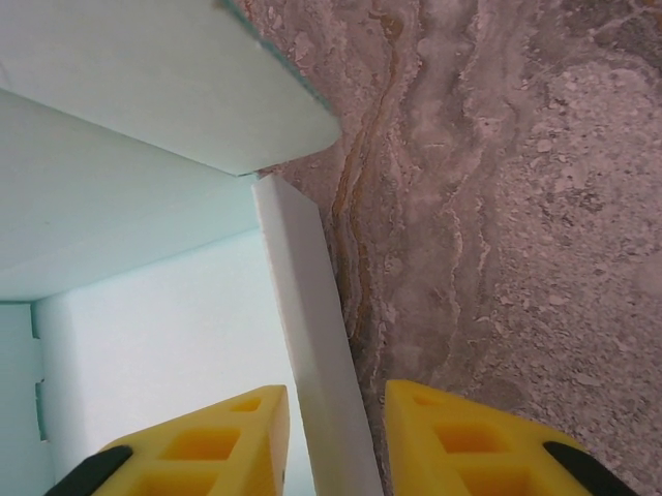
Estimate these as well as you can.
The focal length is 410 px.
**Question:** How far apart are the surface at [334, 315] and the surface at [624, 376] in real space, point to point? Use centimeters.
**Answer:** 8.1

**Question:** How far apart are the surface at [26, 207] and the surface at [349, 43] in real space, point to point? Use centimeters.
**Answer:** 11.3

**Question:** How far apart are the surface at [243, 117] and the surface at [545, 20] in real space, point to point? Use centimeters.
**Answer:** 11.0

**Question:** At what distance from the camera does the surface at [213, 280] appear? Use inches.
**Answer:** 5.9

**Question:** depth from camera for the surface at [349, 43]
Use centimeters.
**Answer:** 14.4

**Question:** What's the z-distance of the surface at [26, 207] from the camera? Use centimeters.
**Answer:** 8.2

